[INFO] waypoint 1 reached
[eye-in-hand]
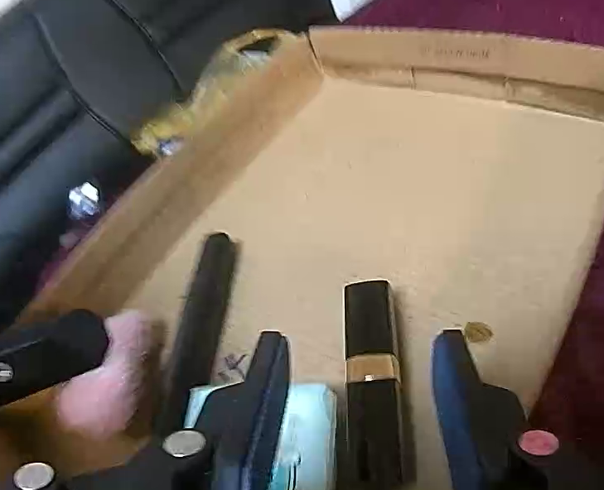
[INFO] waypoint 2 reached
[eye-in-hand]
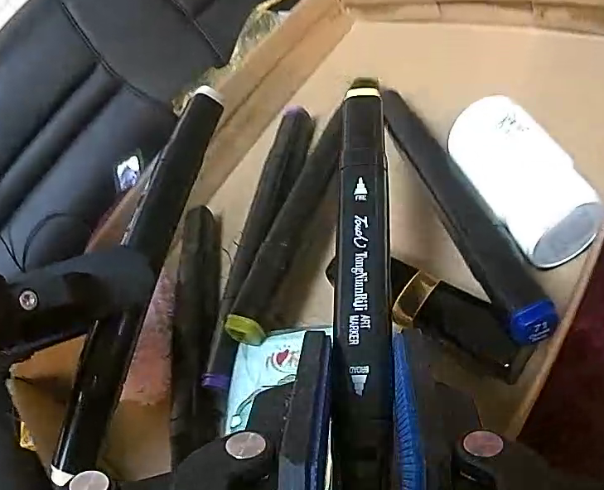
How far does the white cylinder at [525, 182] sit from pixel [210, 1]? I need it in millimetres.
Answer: 1049 mm
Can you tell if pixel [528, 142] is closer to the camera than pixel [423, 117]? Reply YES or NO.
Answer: YES
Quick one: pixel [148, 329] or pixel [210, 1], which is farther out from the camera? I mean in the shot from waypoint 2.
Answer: pixel [210, 1]
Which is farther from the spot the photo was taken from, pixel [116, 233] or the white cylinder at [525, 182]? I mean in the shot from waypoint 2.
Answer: pixel [116, 233]
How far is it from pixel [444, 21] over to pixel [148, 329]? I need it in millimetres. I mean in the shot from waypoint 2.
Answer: 223 mm
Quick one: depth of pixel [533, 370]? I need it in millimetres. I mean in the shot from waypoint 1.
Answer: 156 mm
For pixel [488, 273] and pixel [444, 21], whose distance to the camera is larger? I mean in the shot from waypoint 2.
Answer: pixel [444, 21]
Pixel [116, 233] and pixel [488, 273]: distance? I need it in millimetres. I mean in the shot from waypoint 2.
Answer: 179 mm
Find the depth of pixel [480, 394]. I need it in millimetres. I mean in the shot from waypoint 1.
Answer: 90 mm
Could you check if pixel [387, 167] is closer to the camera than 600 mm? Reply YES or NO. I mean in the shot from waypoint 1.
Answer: YES
